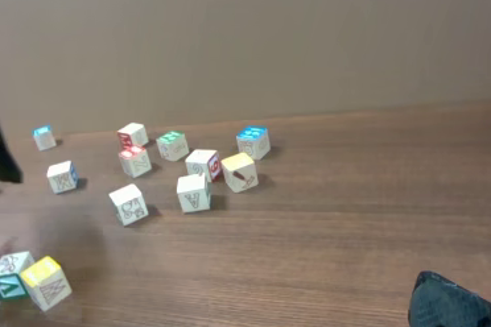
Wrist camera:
Input: Trimming the picture from its right side, which would disappear sooner: the baseball cube at column 239, row 164 or the white cube at column 127, row 199?
A) the white cube B) the baseball cube
Output: B) the baseball cube
Input: Suppose the white cube at column 127, row 199 gets towed away from the baseball cube at column 239, row 164. Which side of the white cube at column 127, row 199 is at the front, left or right?
A) right B) left
Output: B) left
